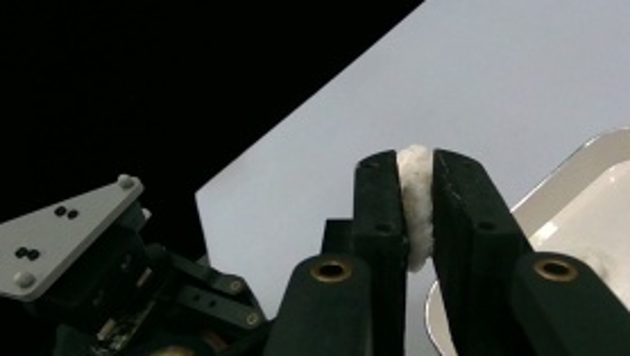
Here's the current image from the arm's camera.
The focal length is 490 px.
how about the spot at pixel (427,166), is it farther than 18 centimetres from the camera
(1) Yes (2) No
(2) No
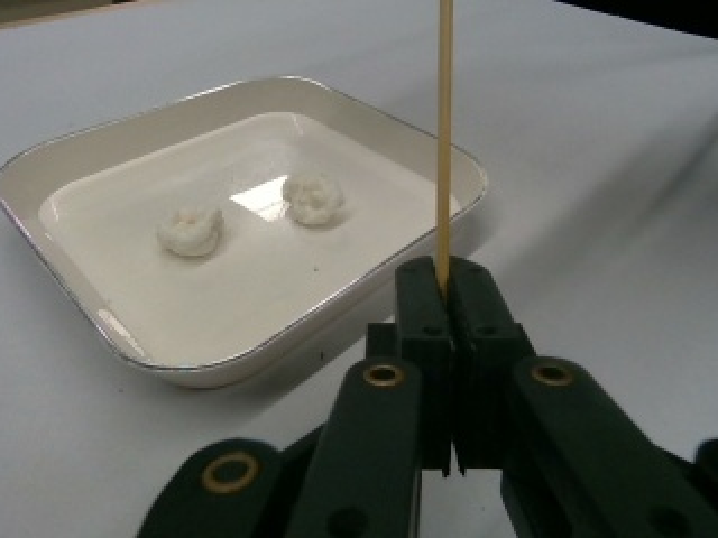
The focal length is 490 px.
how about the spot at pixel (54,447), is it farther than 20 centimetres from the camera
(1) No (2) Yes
(1) No
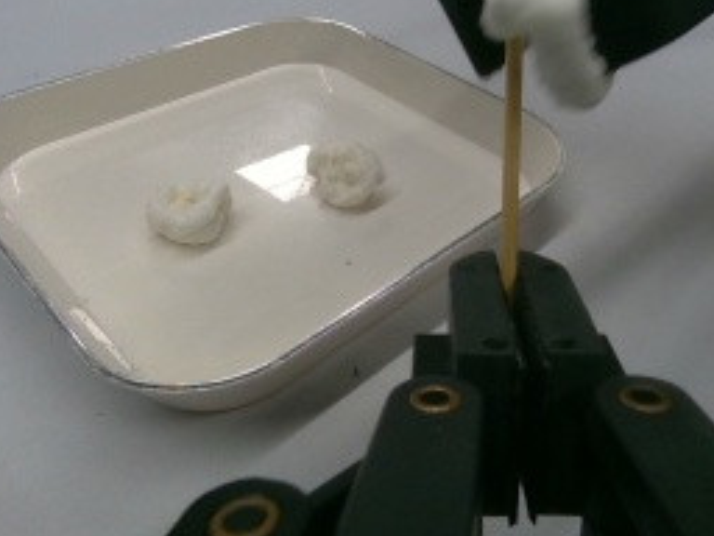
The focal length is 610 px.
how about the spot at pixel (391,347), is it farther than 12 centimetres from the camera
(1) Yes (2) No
(1) Yes
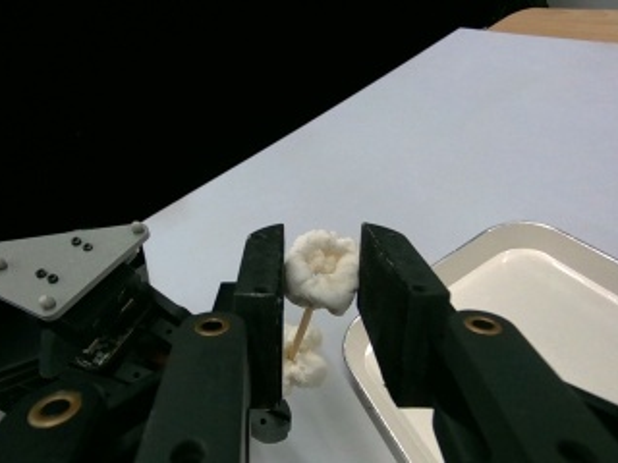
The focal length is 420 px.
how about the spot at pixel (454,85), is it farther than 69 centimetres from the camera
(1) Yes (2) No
(2) No
